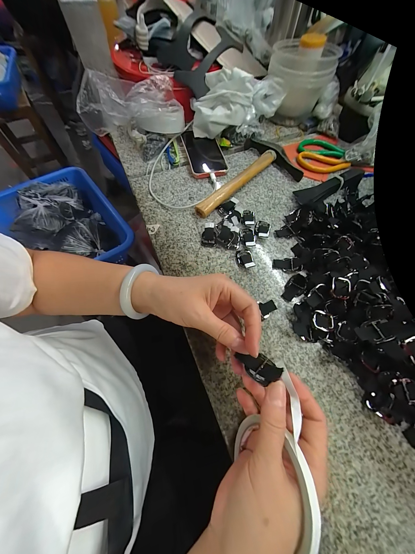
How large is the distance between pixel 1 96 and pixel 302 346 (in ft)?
5.597

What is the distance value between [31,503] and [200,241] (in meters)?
0.315

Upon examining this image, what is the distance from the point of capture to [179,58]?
44.9cm

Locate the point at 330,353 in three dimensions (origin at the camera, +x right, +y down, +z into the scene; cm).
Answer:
(16.0, 9.9, 25.8)

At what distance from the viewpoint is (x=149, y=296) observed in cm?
21.8

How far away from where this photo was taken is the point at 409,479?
206 millimetres

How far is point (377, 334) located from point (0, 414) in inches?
14.37

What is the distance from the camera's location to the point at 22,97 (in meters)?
1.178

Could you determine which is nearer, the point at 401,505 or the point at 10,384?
the point at 10,384

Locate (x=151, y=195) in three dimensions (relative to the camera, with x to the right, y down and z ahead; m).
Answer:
(-0.106, -0.154, 0.377)

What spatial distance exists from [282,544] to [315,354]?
0.569 feet

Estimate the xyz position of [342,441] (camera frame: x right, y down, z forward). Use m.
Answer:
(0.148, 0.181, 0.219)

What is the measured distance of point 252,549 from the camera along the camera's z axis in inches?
5.02

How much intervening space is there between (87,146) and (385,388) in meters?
2.264

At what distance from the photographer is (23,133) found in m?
1.418

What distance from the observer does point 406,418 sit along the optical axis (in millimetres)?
223

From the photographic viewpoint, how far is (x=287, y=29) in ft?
1.531

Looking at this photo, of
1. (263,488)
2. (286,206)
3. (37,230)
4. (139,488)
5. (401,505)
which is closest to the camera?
(263,488)

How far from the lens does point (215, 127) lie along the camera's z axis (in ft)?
1.345

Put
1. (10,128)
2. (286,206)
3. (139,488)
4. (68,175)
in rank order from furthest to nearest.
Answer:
(10,128), (68,175), (286,206), (139,488)

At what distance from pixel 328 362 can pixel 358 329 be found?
0.179ft

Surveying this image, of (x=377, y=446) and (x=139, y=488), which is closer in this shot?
(x=377, y=446)

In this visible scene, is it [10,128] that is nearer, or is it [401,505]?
[401,505]
